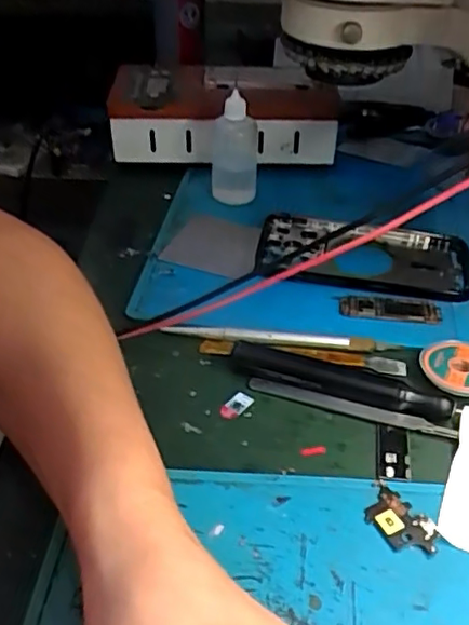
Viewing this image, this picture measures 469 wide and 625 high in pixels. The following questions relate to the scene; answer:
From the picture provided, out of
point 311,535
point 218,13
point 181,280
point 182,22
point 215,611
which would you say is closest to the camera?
point 215,611

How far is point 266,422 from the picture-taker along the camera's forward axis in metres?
0.34

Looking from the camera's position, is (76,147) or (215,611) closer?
(215,611)

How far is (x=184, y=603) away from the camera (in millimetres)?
182

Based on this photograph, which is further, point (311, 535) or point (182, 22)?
point (182, 22)

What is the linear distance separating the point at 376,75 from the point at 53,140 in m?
0.77

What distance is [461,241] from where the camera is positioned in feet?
1.52

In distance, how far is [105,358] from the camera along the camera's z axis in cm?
28.7

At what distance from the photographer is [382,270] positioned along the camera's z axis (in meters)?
0.45

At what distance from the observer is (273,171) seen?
1.802 ft

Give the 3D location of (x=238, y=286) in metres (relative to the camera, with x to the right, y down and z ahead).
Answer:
(0.002, -0.014, 0.359)

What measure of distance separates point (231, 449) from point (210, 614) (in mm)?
145

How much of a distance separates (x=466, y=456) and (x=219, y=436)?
0.13 metres

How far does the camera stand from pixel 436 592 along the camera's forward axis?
26.0 cm

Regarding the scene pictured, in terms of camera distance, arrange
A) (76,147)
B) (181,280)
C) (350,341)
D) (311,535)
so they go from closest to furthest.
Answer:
(311,535) < (350,341) < (181,280) < (76,147)

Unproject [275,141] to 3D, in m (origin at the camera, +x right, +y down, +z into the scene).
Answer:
(0.034, -0.143, 0.547)

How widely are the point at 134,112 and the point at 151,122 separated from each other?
0.02 meters

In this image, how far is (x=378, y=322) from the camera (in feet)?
1.32

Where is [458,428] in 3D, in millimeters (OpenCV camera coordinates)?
(118, 61, 328)

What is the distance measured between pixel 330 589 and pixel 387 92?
0.54m

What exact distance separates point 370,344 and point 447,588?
154mm

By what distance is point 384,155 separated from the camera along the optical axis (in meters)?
0.58

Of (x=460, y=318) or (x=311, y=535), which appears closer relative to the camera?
(x=311, y=535)
